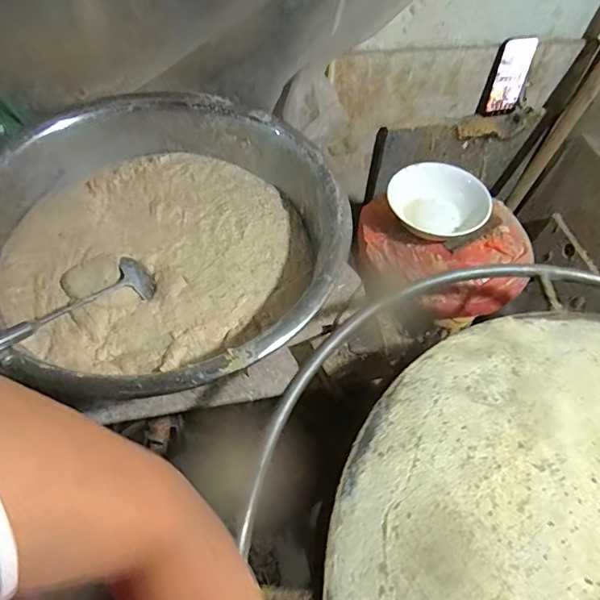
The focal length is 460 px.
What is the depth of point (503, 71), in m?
0.980
